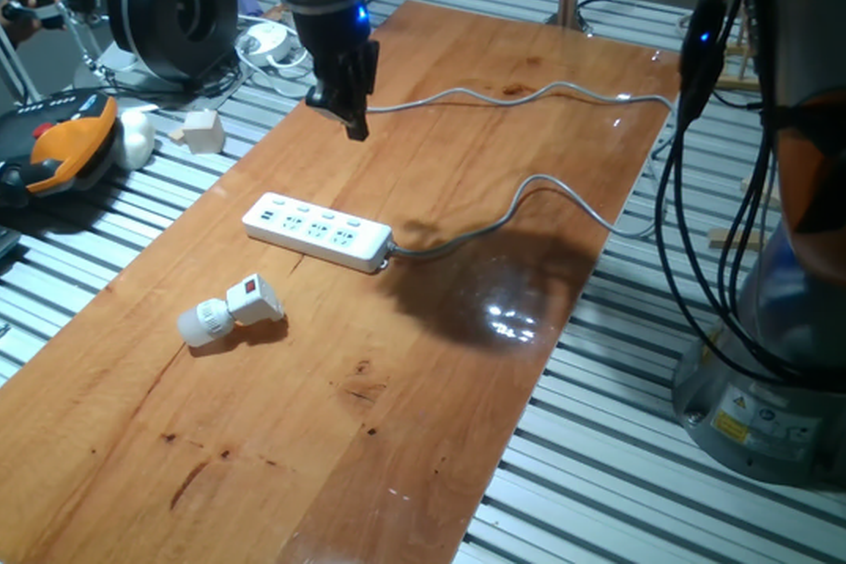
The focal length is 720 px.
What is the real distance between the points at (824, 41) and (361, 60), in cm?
46.6
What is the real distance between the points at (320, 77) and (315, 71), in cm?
0.8
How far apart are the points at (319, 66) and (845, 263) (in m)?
0.521
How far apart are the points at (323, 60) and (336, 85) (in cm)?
3.4
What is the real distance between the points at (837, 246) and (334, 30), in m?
0.490
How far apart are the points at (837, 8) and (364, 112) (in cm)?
50.8
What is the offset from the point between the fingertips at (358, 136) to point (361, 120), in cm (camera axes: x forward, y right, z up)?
-1.4, 0.5, 1.6
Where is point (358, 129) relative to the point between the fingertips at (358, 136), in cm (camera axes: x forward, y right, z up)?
-2.3, 0.3, 0.3
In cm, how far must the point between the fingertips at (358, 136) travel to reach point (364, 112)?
3.3
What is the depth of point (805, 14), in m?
0.473
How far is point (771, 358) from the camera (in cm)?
67.8
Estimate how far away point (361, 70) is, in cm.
78.8
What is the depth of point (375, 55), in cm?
81.8
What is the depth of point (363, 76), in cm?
79.4
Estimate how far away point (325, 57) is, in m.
0.733
